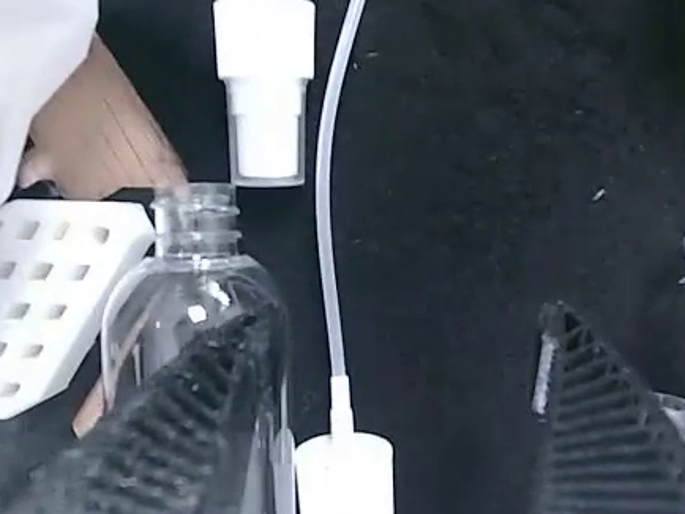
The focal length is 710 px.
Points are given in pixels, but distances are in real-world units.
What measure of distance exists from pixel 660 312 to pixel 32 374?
156 mm

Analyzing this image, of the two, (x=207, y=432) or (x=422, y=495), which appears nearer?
(x=207, y=432)

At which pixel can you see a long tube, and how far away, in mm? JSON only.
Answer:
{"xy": [341, 484], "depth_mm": 167}

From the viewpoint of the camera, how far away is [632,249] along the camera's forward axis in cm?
17.9

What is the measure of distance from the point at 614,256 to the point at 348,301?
0.226 feet

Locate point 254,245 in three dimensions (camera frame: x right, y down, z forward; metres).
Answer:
(-0.023, -0.003, 0.184)

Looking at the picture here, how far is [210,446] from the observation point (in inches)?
3.88

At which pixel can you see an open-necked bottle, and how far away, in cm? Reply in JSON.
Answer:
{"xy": [183, 312], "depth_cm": 16.1}

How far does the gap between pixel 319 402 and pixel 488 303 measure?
51 mm

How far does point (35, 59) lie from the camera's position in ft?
0.550

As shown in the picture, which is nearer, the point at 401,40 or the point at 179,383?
the point at 179,383

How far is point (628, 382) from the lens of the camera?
10.8 centimetres

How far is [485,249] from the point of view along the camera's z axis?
0.595 feet

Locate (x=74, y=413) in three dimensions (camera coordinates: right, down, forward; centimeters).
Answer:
(-7.1, 4.2, 19.4)

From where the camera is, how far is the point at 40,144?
7.37 inches

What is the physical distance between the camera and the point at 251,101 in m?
0.162

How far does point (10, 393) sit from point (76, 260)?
0.119 ft

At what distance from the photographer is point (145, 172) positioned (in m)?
0.184
